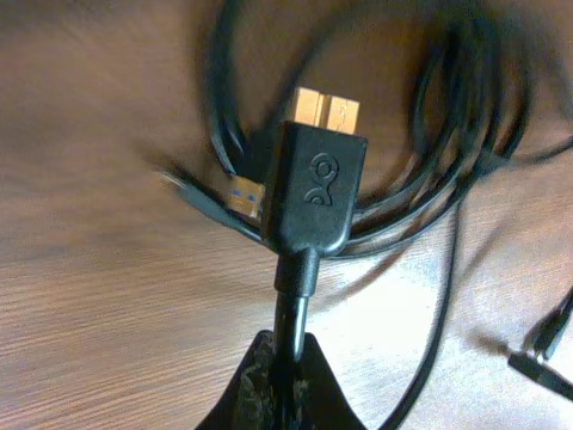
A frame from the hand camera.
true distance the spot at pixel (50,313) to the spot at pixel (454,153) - 21 centimeters.
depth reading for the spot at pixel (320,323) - 20 centimeters.
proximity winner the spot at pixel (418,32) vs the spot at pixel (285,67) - The spot at pixel (285,67).
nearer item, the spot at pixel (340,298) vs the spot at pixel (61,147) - The spot at pixel (61,147).
